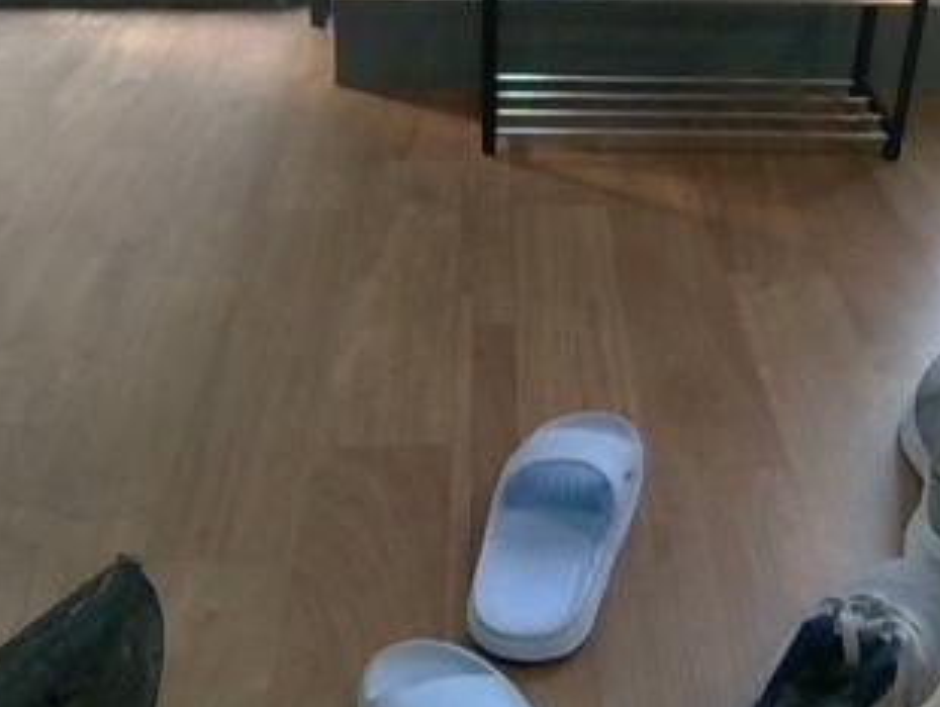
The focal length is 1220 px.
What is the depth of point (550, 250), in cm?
121.2
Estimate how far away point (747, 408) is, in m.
0.978
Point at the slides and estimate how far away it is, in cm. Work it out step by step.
Position in the image: (556, 535)
Edges: (488, 510), (616, 558)
Apparent size = sqrt((616 - 488)^2 + (558 - 510)^2) = 137 px
Actual size ≈ 9.3 cm
Distance from the camera = focal length * actual size / apparent size = 1220 * 9.3 / 137 = 82.8 cm
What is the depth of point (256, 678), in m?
0.744
